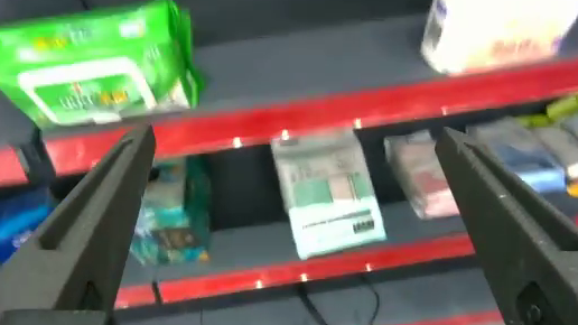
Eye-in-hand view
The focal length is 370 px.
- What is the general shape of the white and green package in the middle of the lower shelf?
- The package is roughly rectangular.
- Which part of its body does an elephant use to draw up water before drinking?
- An elephant uses its trunk to draw up water before drinking.
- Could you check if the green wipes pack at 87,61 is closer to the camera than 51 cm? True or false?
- true
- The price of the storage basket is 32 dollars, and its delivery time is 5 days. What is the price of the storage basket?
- The price of the storage basket is 32 dollars.
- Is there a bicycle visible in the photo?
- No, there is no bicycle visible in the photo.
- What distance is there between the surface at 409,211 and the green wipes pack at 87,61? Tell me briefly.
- Approximately 67.0 cm.
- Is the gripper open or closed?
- The gripper is open.
